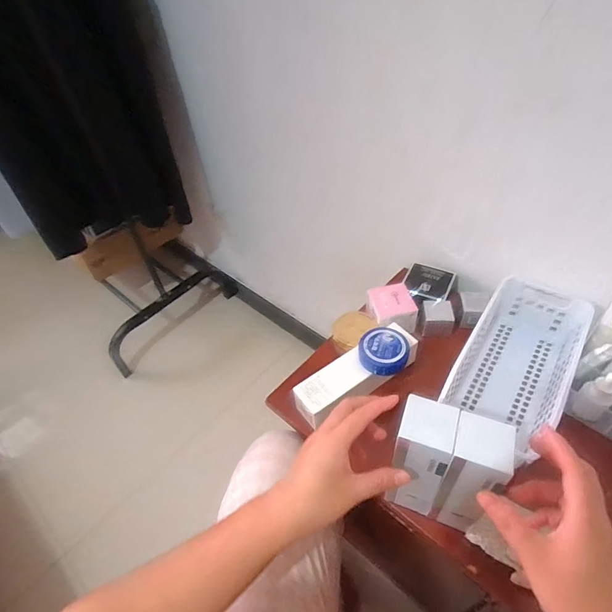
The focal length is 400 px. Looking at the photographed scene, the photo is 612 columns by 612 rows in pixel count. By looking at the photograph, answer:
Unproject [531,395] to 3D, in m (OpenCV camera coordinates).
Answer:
(0.308, 0.122, 0.547)

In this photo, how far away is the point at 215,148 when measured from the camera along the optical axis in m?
1.009

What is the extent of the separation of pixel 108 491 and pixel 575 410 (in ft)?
4.068

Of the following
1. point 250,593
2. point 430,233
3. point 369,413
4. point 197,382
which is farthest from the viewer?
point 197,382

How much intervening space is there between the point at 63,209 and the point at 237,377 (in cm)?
67.9

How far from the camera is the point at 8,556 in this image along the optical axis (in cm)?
102.2

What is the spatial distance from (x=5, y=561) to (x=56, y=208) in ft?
2.908

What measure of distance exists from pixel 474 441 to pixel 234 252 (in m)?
0.969

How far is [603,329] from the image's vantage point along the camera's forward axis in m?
0.524

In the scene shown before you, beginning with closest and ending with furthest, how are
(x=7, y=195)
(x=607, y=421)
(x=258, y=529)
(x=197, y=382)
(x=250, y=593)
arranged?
1. (x=258, y=529)
2. (x=250, y=593)
3. (x=607, y=421)
4. (x=7, y=195)
5. (x=197, y=382)

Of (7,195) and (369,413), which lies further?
(7,195)

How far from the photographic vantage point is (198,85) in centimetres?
91.1

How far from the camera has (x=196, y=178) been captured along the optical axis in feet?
3.424

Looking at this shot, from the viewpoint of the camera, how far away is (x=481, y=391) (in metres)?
0.559

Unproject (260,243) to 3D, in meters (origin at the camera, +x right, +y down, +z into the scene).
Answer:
(-0.126, -0.174, 1.115)

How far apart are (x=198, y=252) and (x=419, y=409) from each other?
1.123 metres

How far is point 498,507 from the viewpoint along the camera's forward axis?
1.061 feet

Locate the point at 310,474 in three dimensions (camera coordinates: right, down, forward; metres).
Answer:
(0.004, 0.154, 0.365)

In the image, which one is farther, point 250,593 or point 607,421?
point 607,421

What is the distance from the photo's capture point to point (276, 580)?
17.89 inches

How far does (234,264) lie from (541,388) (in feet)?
3.019

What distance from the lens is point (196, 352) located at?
4.282 ft

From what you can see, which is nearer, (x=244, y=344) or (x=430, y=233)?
(x=430, y=233)
